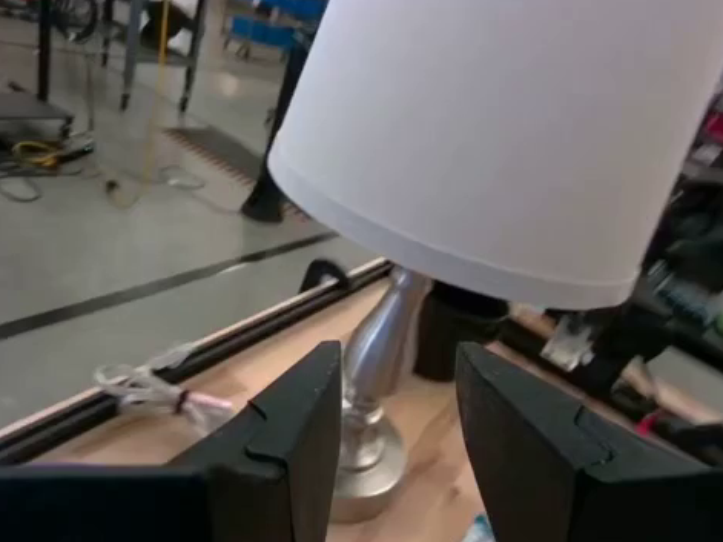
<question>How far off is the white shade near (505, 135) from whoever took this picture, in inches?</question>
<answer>9</answer>
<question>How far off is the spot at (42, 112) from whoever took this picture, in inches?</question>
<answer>115</answer>
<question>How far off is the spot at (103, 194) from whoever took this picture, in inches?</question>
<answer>104</answer>
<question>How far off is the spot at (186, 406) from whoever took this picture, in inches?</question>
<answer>17</answer>
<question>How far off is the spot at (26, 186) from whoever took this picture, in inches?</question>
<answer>97</answer>
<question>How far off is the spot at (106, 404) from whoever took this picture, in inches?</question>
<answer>17</answer>
